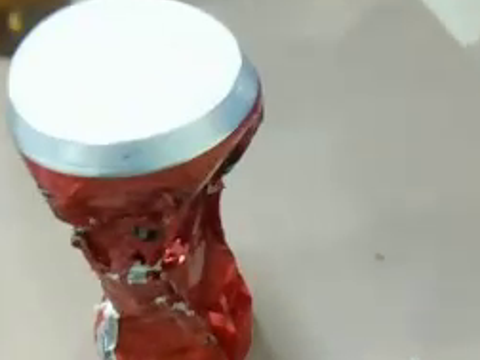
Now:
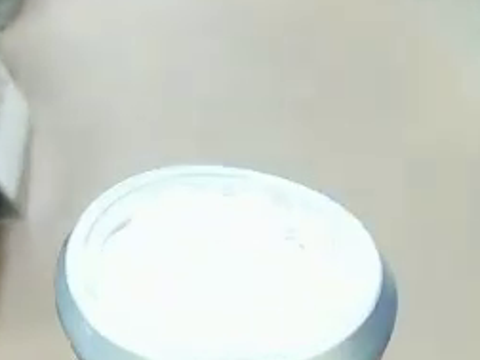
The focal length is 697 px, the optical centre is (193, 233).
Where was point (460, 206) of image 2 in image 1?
out of view
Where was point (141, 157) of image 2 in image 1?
out of view
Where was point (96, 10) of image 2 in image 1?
out of view
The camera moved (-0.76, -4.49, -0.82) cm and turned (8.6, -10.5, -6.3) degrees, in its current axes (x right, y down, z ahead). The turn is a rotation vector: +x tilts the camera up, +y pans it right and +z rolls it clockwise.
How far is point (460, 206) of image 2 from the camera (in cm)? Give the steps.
Same point in image 1: out of view, so can't triangulate
Depth ≈ 34.9 cm
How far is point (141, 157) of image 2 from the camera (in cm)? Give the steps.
Same point in image 1: out of view, so can't triangulate
Depth ≈ 41.5 cm
